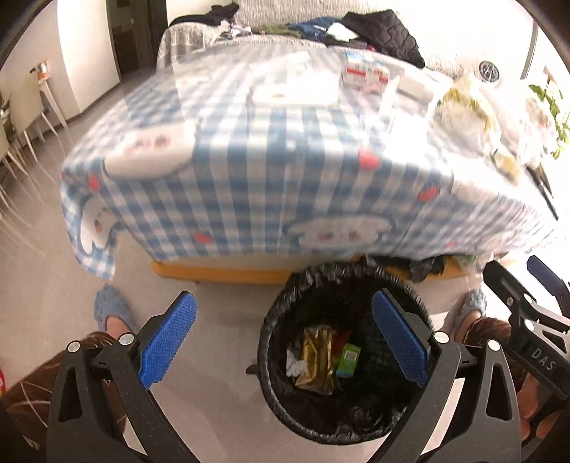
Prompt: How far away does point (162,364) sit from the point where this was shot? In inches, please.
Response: 2.6 inches or so.

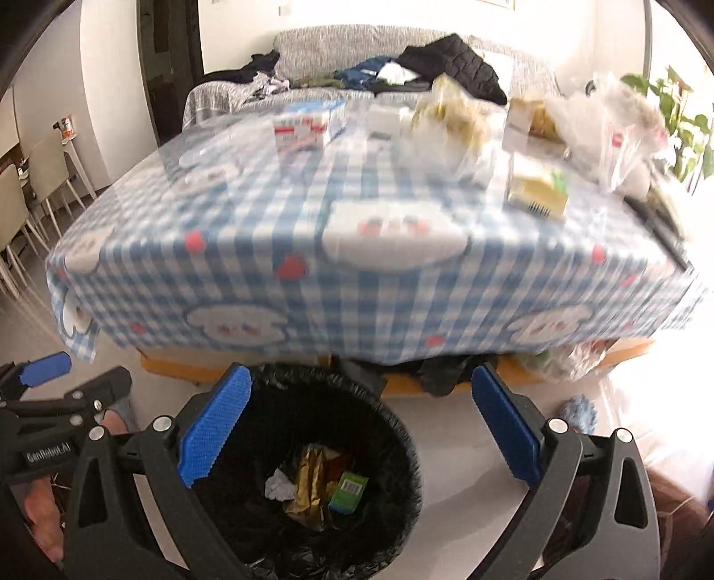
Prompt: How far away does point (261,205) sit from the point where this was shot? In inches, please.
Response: 8.1 inches or so.

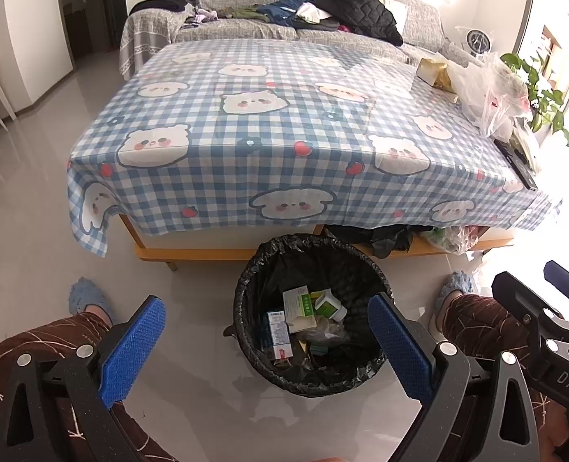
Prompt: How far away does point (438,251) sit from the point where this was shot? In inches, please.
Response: 23.5 inches or so.

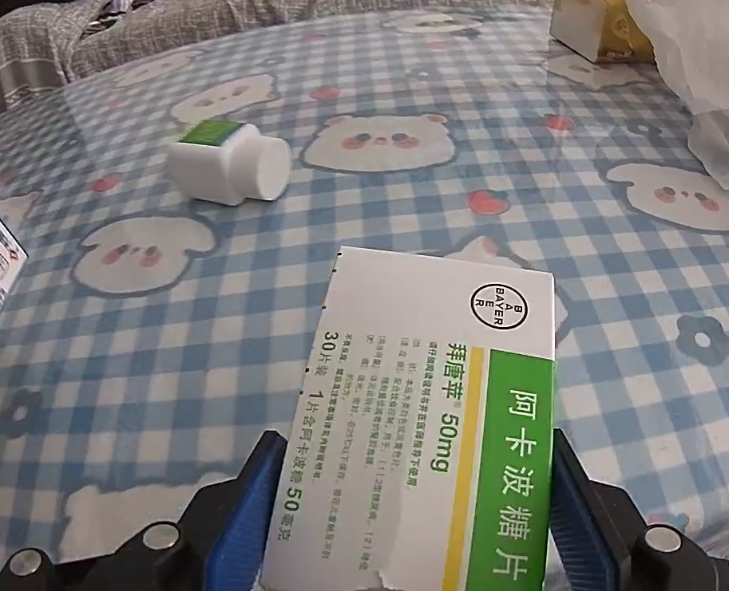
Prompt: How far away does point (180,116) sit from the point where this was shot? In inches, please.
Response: 15.7 inches or so.

